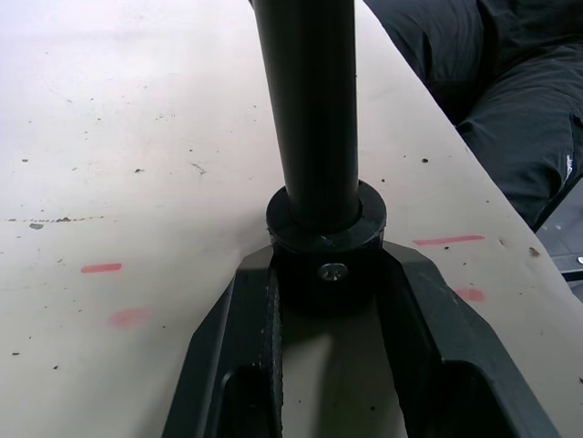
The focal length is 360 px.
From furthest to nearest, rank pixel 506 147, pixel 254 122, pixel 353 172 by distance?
pixel 506 147, pixel 254 122, pixel 353 172

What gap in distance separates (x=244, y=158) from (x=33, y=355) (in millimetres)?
90

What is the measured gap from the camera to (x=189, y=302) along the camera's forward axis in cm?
9.7

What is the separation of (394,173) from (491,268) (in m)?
0.048

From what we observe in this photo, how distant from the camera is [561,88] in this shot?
1.607 feet

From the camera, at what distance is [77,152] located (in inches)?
5.64

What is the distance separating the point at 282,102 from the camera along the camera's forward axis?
6.5 cm

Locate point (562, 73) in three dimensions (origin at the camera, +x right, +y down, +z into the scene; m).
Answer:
(0.400, -0.210, 0.510)

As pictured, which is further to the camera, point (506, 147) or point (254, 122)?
point (506, 147)

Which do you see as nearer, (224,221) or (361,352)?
(361,352)

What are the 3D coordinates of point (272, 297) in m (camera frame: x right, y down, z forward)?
(-0.003, 0.016, 0.070)

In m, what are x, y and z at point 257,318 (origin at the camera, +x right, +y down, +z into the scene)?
(-0.006, 0.018, 0.065)

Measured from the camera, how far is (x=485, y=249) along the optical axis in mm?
109

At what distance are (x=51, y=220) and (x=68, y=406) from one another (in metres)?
0.064

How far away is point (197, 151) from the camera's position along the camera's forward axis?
0.142m

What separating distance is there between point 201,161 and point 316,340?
0.082 metres

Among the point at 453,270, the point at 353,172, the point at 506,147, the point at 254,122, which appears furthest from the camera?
the point at 506,147

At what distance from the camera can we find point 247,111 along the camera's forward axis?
16.1 centimetres

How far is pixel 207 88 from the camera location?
0.175 meters

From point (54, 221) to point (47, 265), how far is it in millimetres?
19

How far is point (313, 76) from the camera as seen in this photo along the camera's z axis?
0.060 metres

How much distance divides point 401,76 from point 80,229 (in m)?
0.167

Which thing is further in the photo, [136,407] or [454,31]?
[454,31]
